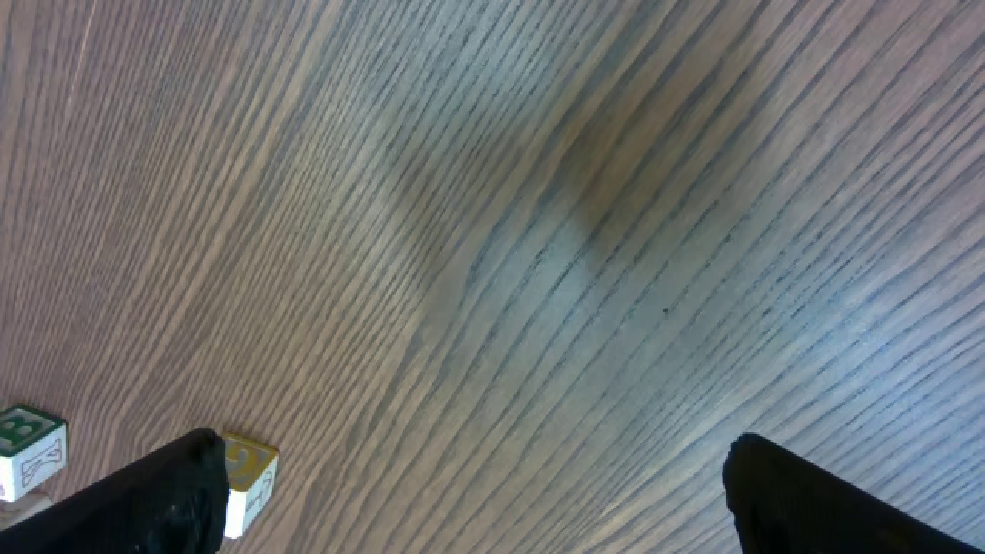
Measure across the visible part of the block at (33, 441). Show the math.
True size: about 3.9 cm
Opposite edges: (33, 410), (33, 487)
Apparent size = 487 - 410 = 77 px
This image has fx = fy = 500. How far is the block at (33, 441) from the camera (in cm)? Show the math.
Distance from the camera = focal length * true size / apparent size = 500 * 3.9 / 77 = 25.3 cm
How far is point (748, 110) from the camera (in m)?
0.17
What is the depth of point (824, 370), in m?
0.19
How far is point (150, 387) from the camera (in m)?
0.25
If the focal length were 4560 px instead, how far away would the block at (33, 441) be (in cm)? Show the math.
Distance from the camera = focal length * true size / apparent size = 4560 * 3.9 / 77 = 231.0 cm
